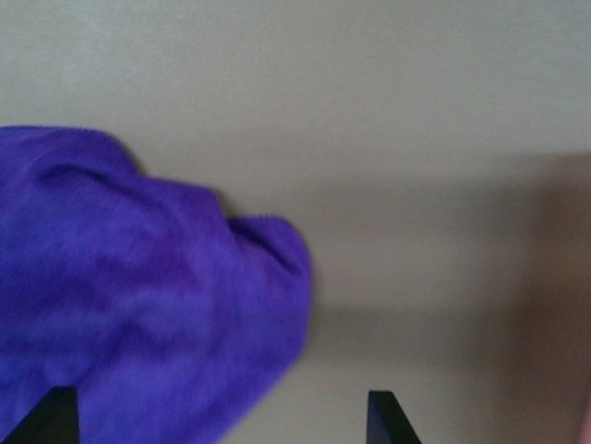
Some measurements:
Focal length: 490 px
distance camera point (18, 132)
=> 10.4 inches
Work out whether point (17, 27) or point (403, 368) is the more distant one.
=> point (403, 368)
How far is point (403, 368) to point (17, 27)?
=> 11.8 inches
